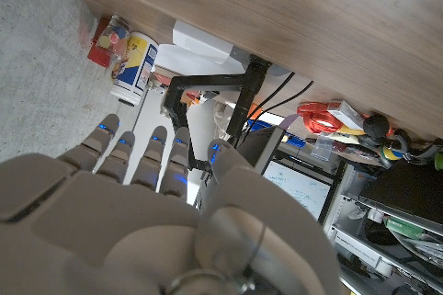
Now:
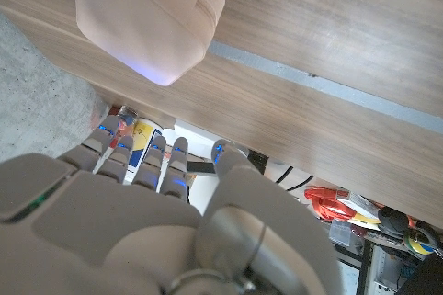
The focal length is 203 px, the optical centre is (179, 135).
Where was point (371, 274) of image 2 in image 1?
[339, 189]
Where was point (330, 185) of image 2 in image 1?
[325, 95]
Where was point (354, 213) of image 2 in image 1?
[340, 125]
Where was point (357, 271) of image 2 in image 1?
[328, 187]
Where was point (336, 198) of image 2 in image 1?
[328, 110]
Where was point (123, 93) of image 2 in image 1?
out of view
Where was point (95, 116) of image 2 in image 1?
[83, 29]
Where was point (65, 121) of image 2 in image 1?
[51, 30]
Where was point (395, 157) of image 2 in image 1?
[404, 38]
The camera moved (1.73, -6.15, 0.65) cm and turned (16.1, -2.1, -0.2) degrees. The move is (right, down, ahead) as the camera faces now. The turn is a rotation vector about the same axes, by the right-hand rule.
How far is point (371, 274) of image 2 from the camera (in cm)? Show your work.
Match in image 1: (339, 189)
Lens distortion: small, but non-square pixels can throw off triangulation
Depth by eye ≈ 166.3 cm
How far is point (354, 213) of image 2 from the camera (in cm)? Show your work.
Match in image 1: (340, 125)
Lens distortion: small, but non-square pixels can throw off triangulation
Depth by eye ≈ 59.1 cm
